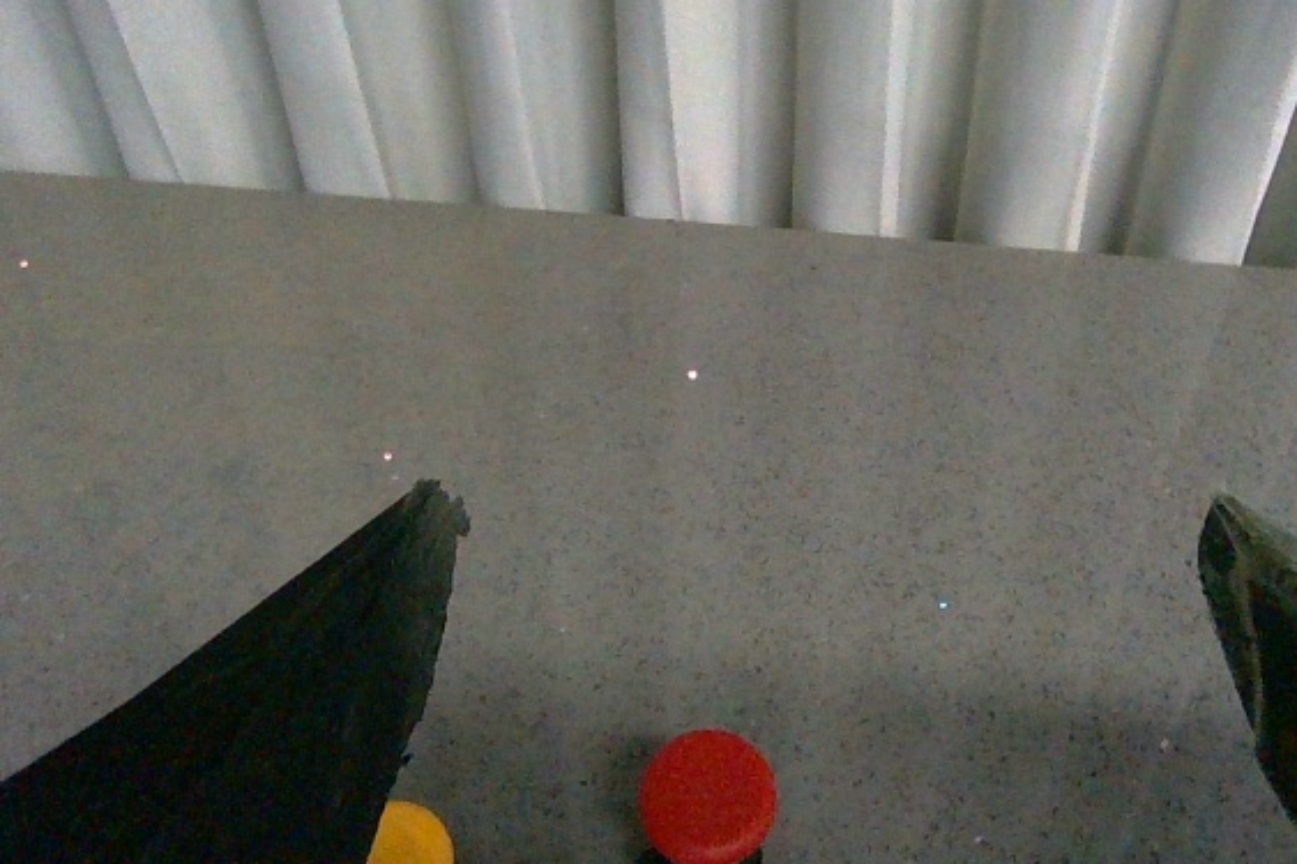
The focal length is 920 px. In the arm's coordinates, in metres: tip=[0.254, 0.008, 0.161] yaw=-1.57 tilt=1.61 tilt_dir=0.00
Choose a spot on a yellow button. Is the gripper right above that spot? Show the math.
Yellow button: pixel (411, 832)
Spot straight below the gripper: below the picture
Error right in the picture ≈ -0.087 m
Error up in the picture ≈ 0.066 m
Picture right, in the arm's axes = (cos(yaw), sin(yaw)) = (cos(-1.57), sin(-1.57)) = (0.001, -1.000)
Picture up, in the arm's axes = (-sin(yaw), cos(yaw)) = (1.000, 0.001)
Move = error right × picture right + error up × picture up = -0.087 × (0.001, -1.000) + 0.066 × (1.000, 0.001) = (0.066, 0.087) m
Goal = tip + move = (0.254, 0.008) + (0.066, 0.087) = (0.320, 0.095) m
Distance to move = √(0.066² + 0.087²) = 0.109 m
Lined up (within 0.02 m)? 0.109 ≥ 0.02, so no
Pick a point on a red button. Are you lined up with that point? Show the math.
Red button: pixel (708, 798)
Spot straight below the gripper: below the picture
Error right in the picture ≈ -0.011 m
Error up in the picture ≈ 0.074 m
Picture right, in the arm's axes = (cos(yaw), sin(yaw)) = (cos(-1.57), sin(-1.57)) = (0.001, -1.000)
Picture up, in the arm's axes = (-sin(yaw), cos(yaw)) = (1.000, 0.001)
Move = error right × picture right + error up × picture up = -0.011 × (0.001, -1.000) + 0.074 × (1.000, 0.001) = (0.074, 0.011) m
Goal = tip + move = (0.254, 0.008) + (0.074, 0.011) = (0.328, 0.019) m
Distance to move = √(0.074² + 0.011²) = 0.075 m
Lined up (within 0.02 m)? 0.075 ≥ 0.02, so no
